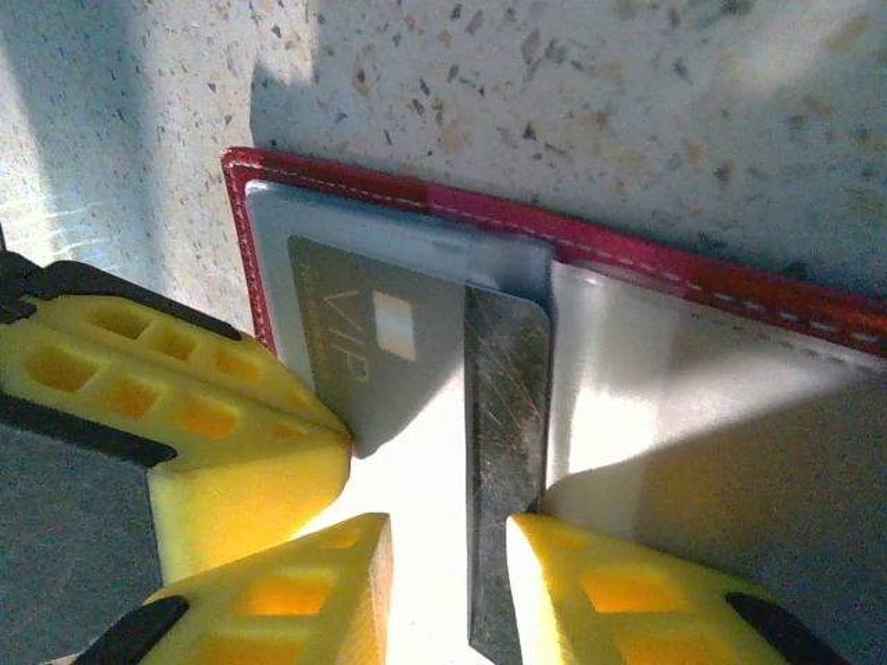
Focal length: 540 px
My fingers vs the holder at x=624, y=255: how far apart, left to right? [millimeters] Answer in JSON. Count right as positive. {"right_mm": 20}
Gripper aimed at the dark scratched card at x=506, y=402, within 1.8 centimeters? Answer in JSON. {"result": false}
